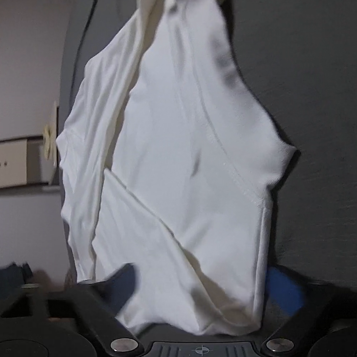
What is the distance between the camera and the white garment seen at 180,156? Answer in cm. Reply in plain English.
From where the picture was taken, the white garment seen at 180,156 is about 21.5cm away.
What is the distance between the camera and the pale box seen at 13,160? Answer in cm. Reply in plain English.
From where the picture was taken, the pale box seen at 13,160 is about 158.4cm away.
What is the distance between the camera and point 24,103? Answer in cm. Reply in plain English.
From where the picture was taken, point 24,103 is about 177.5cm away.
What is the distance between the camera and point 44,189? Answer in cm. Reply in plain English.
From where the picture was taken, point 44,189 is about 167.7cm away.
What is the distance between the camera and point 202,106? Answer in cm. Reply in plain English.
From where the picture was taken, point 202,106 is about 19.1cm away.
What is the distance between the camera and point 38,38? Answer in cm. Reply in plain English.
From where the picture was taken, point 38,38 is about 193.6cm away.
